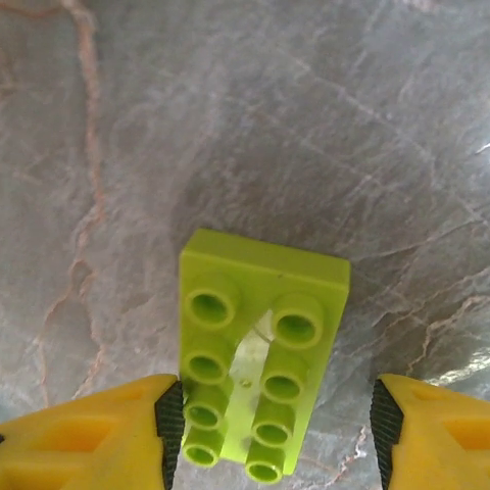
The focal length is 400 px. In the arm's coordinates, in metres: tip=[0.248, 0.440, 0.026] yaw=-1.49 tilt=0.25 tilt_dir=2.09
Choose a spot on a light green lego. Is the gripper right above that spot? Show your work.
Light green lego: pixel (256, 348)
Going straight down, the gripper lands at: (277, 391)
Offset right in the picture ~ -0.004 m
Offset up in the picture ~ 0.018 m
Picture right, in the arm's axes = (cos(yaw), sin(yaw)) = (cos(-1.49), sin(-1.49)) = (0.081, -0.997)
Picture up, in the arm's axes = (-sin(yaw), cos(yaw)) = (0.997, 0.081)
Move = offset right * picture right + offset up * picture up = -0.004 * (0.081, -0.997) + 0.018 * (0.997, 0.081) = (0.018, 0.005) m
Target = tip + move = (0.248, 0.440) + (0.018, 0.005) = (0.266, 0.445) m
Distance to move = sqrt(0.018**2 + 0.005**2) = 0.019 m
Lined up (within 0.02 m)? 0.019 < 0.02, so yes
